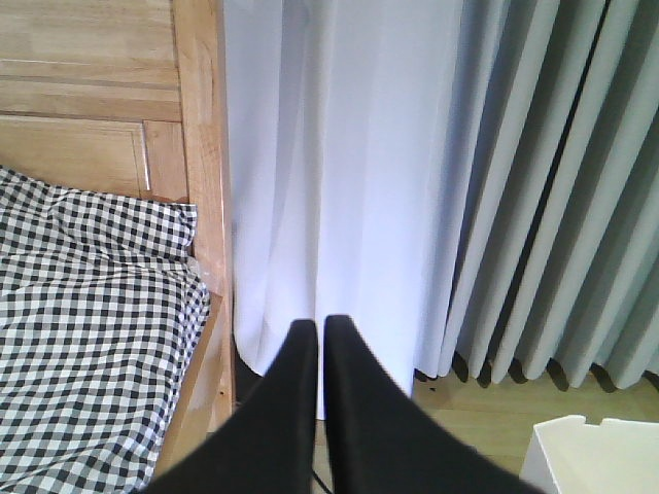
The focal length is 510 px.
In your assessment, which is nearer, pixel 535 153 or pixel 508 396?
pixel 535 153

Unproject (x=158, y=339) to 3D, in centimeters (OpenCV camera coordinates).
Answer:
(-22.1, 15.4, 70.4)

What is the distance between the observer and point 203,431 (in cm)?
90.7

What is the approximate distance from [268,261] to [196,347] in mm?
257

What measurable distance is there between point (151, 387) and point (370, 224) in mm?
524

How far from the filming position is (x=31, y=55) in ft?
2.596

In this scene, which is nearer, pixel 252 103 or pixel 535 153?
pixel 252 103

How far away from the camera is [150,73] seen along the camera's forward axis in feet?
2.621

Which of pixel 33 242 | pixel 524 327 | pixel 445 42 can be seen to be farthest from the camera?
pixel 524 327

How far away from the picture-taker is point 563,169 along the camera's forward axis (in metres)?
1.051

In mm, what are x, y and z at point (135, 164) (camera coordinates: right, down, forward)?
(-314, -107, 877)

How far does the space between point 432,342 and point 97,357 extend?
85.3cm

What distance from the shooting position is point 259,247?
1.040 metres

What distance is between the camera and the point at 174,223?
89.1 centimetres

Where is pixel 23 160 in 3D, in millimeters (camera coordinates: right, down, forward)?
(-501, -114, 871)

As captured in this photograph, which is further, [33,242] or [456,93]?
[456,93]

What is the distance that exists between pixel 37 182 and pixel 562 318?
118.7 centimetres

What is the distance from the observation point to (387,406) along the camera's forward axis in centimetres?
8.1

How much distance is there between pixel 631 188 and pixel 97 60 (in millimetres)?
1102

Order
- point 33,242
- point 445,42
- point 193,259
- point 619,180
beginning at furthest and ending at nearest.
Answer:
point 619,180 > point 193,259 > point 445,42 > point 33,242

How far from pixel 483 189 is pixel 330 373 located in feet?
3.446

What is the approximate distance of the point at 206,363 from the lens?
34.98 inches

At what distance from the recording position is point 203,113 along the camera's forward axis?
821mm
